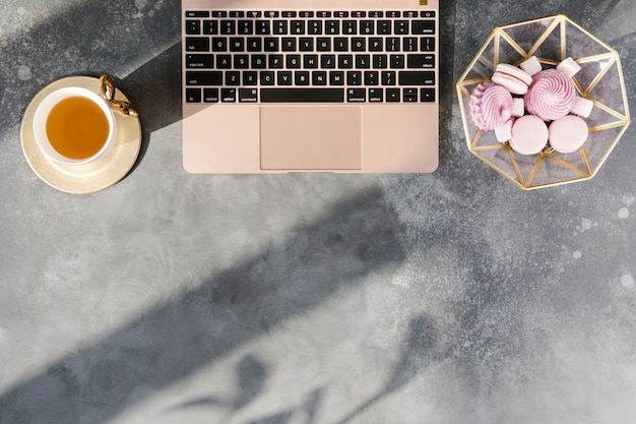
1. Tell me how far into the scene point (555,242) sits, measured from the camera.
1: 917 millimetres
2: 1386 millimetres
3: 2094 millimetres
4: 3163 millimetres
1
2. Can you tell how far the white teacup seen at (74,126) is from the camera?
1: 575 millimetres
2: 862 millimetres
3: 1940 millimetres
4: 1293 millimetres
2
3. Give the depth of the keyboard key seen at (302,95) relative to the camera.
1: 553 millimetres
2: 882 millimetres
2
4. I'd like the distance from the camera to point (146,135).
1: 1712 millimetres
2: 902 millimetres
2
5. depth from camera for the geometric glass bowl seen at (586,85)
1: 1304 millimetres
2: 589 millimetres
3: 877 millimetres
3
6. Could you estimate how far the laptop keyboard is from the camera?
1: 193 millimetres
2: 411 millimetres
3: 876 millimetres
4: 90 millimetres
3
